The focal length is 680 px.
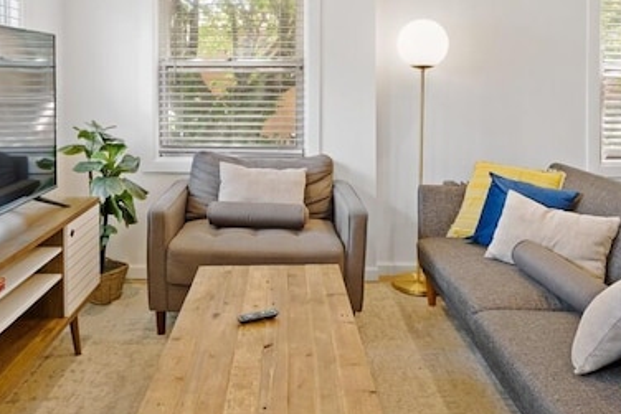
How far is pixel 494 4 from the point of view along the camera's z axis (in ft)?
14.9

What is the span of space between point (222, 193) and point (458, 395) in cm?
181

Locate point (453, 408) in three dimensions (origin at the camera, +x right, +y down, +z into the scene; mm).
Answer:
(546, 773, 2644)

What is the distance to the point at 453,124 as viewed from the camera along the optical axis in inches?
181

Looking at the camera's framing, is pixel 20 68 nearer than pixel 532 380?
No

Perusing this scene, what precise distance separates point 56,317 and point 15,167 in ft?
2.18

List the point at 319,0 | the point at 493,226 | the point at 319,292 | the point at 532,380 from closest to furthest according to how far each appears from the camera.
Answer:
the point at 532,380 → the point at 319,292 → the point at 493,226 → the point at 319,0

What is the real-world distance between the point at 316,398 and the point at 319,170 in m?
2.55

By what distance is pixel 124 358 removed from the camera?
10.2ft

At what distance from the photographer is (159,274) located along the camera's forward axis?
3.34 meters

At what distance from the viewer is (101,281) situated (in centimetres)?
388

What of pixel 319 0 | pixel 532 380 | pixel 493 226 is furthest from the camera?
pixel 319 0

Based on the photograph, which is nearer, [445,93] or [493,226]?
[493,226]

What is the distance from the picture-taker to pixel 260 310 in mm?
2349

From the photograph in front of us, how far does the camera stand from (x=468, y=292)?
112 inches

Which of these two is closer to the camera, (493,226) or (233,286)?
(233,286)

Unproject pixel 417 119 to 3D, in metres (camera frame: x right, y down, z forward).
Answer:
(0.70, -0.58, 4.57)

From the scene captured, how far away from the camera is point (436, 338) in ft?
11.1

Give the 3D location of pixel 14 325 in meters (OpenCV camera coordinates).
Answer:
(-1.23, 0.49, 2.82)

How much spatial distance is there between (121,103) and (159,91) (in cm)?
26

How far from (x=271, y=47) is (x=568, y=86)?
199 cm

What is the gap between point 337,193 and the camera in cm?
391

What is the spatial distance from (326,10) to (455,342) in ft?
7.30
